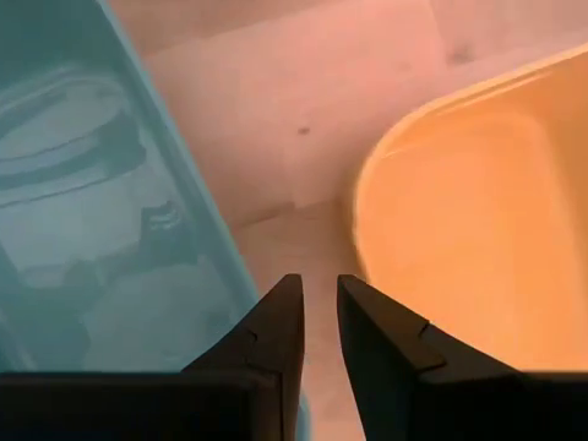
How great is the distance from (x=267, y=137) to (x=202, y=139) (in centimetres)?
3.2

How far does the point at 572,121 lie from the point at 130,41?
21.4 centimetres

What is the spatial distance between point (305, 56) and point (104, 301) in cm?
15.9

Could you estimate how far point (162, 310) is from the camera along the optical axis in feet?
0.666

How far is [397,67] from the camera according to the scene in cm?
20.4

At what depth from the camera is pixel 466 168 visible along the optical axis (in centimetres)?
21.5

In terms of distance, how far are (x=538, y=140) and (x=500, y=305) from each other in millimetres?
94

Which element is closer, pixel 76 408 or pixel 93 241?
pixel 76 408

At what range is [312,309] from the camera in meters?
0.214

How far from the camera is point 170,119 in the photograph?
0.191m

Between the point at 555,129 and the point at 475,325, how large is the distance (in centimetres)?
11.3

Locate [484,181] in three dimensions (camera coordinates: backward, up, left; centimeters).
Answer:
(-21.8, 2.1, -10.3)

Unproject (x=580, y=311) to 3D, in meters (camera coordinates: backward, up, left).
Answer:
(-0.237, -0.054, -0.169)

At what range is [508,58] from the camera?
0.211 metres

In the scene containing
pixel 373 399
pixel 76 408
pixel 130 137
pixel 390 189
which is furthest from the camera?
pixel 390 189

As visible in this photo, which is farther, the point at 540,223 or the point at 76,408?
the point at 540,223

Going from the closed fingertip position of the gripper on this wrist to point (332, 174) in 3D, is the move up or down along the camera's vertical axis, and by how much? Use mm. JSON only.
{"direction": "up", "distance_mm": 44}

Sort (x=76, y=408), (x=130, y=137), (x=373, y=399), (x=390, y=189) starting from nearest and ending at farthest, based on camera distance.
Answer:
1. (x=76, y=408)
2. (x=373, y=399)
3. (x=130, y=137)
4. (x=390, y=189)

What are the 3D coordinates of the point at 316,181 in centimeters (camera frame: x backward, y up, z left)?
(-20.6, 2.0, -1.1)

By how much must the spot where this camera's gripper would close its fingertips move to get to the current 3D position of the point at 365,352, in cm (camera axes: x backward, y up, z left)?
(3.1, -0.6, -0.8)

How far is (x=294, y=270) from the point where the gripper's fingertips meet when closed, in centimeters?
10.1

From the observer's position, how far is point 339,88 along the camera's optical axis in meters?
0.201

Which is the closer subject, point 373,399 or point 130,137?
point 373,399

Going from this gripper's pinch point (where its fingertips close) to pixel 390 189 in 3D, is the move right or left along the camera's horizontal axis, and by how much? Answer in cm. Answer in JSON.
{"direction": "right", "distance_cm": 4.4}

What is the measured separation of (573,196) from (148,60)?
0.230 m

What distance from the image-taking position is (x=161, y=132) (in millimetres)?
191

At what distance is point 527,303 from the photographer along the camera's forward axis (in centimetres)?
23.1
